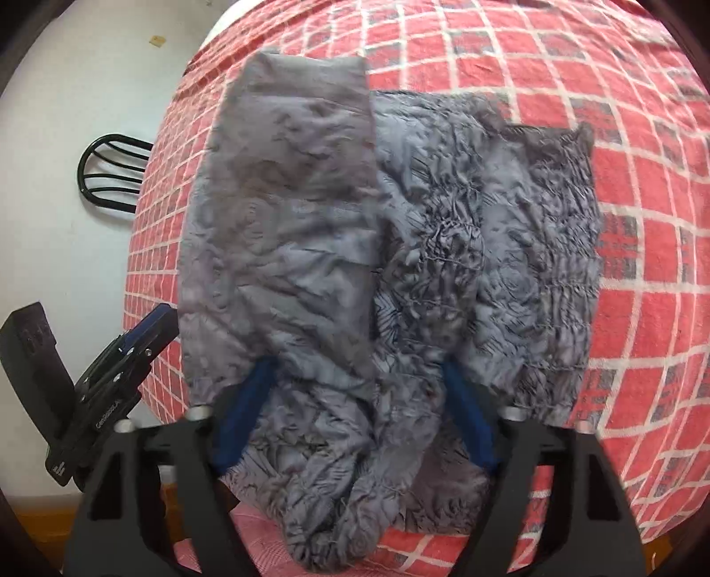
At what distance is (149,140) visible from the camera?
873 millimetres

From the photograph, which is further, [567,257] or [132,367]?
[132,367]

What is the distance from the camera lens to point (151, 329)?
0.481 feet

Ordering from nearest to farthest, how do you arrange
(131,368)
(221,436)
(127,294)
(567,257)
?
(221,436) → (567,257) → (131,368) → (127,294)

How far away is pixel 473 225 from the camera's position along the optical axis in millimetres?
114

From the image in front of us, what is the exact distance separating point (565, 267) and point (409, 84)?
20.0 cm

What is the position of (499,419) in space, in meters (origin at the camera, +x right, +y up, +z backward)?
(0.046, -0.041, -0.072)

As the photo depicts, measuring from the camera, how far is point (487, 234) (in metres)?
0.113

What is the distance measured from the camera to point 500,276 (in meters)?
0.110

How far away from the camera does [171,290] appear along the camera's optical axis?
0.352 m

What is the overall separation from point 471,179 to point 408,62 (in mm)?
177

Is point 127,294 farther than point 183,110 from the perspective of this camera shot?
Yes

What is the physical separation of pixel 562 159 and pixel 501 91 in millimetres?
104

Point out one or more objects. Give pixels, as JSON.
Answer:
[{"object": "wooden floor", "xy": [35, 527]}, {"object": "garment", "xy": [355, 266]}]

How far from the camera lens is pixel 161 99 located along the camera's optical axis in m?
0.855

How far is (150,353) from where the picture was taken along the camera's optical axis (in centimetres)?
13.9

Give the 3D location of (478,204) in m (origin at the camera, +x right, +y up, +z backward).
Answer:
(0.058, 0.041, -0.115)

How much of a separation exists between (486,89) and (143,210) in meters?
0.716
